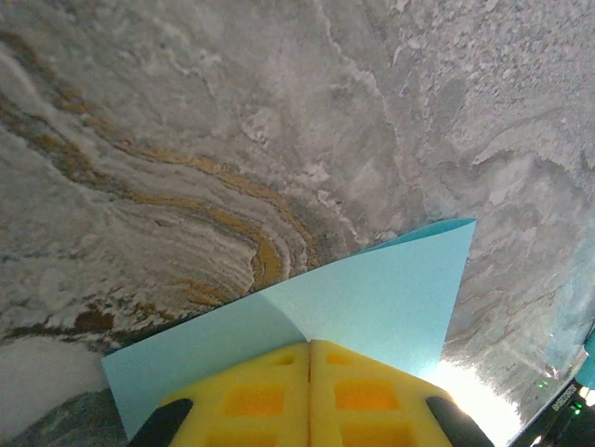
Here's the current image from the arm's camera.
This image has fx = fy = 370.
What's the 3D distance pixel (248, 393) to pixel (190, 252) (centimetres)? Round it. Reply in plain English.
The real-world distance between pixel (248, 393) and pixel (190, 252) is approximately 3 centimetres.

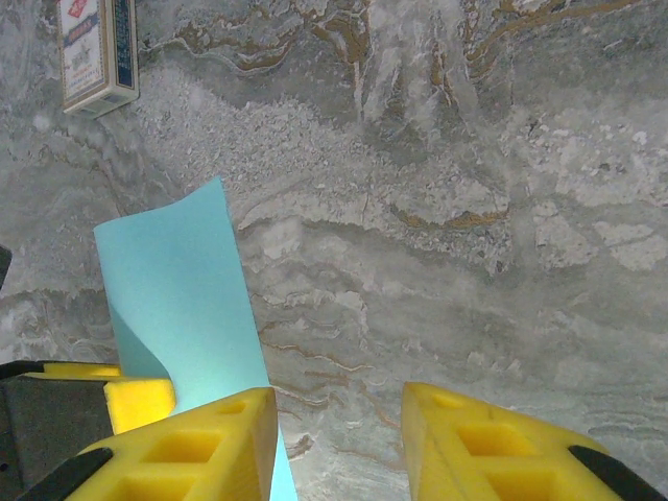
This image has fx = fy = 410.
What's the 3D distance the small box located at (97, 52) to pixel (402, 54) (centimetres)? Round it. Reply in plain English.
The real-world distance between the small box located at (97, 52) and pixel (402, 54) is approximately 19 centimetres.

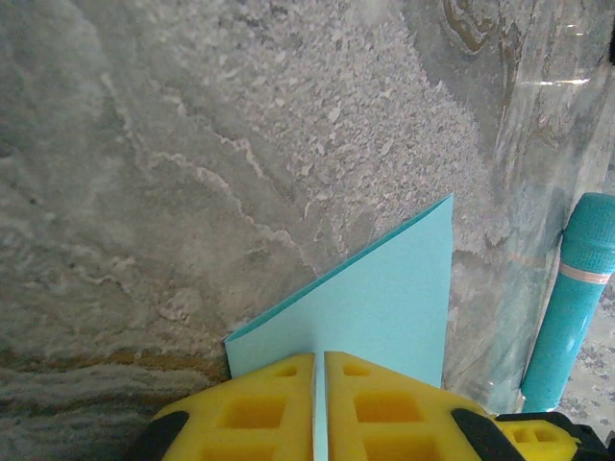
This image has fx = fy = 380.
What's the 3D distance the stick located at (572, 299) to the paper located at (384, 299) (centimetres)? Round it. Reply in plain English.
The real-world distance between the stick located at (572, 299) and the paper located at (384, 299) is approximately 29 centimetres.

